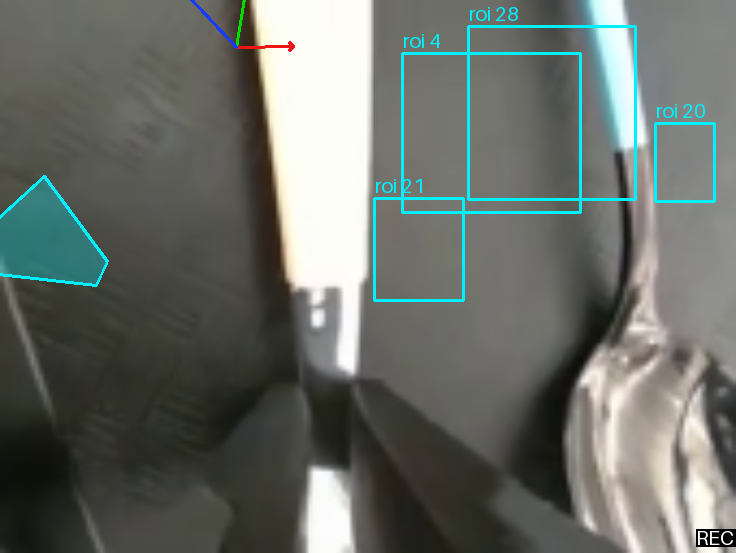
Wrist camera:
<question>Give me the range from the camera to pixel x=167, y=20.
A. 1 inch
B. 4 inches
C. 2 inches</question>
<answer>B.</answer>
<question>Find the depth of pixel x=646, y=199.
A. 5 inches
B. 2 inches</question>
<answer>A.</answer>
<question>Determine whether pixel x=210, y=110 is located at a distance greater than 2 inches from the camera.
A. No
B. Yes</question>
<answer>B.</answer>
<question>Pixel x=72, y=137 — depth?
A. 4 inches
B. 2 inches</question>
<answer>A.</answer>
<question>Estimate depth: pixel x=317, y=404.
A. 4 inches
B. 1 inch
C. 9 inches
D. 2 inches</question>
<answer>A.</answer>
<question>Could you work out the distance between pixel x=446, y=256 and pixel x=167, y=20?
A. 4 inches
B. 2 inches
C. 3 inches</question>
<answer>B.</answer>
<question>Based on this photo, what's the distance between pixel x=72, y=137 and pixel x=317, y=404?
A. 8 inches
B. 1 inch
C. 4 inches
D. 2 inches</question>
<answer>D.</answer>
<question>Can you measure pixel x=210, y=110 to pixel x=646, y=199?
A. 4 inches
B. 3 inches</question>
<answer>B.</answer>
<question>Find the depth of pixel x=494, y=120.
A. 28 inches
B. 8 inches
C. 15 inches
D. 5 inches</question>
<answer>D.</answer>
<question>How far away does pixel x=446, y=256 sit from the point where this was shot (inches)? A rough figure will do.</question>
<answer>5 inches</answer>
